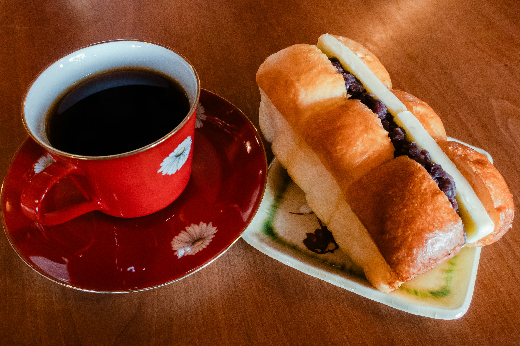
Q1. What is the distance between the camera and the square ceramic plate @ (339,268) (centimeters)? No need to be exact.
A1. Depth: 20cm.

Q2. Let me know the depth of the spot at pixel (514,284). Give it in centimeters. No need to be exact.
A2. I'd say 20cm.

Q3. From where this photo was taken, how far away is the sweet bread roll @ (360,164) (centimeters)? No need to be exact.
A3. 19cm from the camera.

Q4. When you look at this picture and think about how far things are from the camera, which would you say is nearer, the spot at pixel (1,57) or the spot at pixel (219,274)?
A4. I'd say the spot at pixel (219,274).

